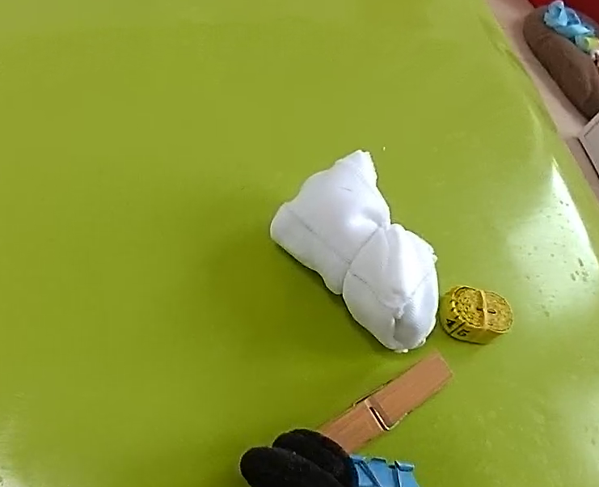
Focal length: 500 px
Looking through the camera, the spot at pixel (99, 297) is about 16.2 centimeters away.
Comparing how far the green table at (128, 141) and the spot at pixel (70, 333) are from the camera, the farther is the green table at (128, 141).
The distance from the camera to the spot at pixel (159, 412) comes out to 14.8 centimeters.
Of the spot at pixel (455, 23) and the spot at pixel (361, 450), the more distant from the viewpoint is the spot at pixel (455, 23).
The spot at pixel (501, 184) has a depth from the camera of 24.9 centimeters.
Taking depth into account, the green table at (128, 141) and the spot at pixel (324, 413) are 13.5 centimeters apart.
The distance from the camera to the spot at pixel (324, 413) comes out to 16.1 centimeters.
